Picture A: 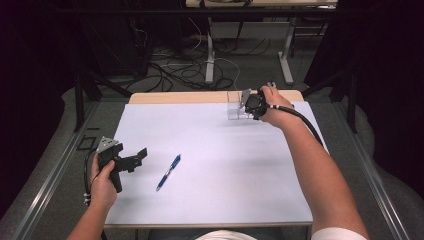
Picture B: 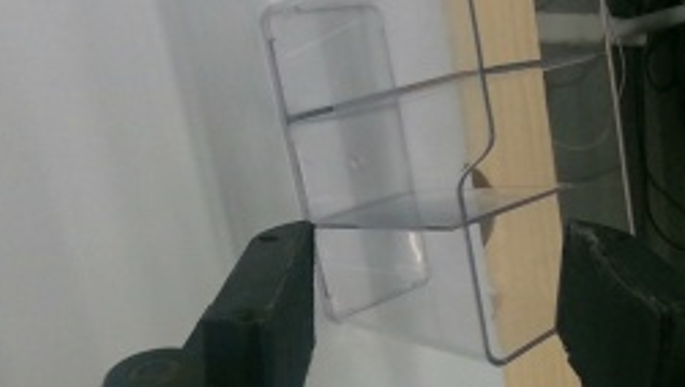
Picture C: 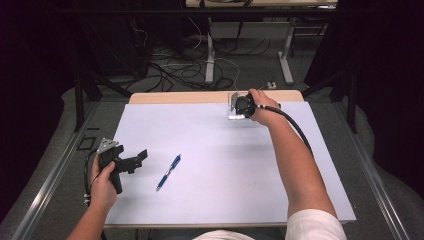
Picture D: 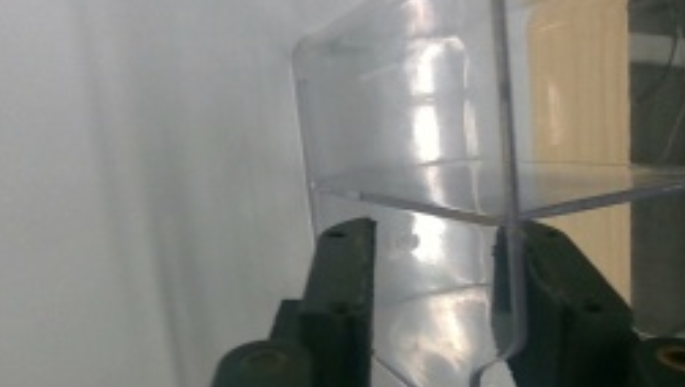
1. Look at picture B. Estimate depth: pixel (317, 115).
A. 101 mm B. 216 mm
B. 216 mm
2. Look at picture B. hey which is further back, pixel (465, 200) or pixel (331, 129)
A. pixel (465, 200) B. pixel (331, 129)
B. pixel (331, 129)
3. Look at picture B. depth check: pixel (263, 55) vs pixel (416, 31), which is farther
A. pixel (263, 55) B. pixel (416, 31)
A. pixel (263, 55)
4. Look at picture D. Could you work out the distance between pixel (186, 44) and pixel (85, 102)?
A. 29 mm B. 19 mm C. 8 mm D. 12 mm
A. 29 mm
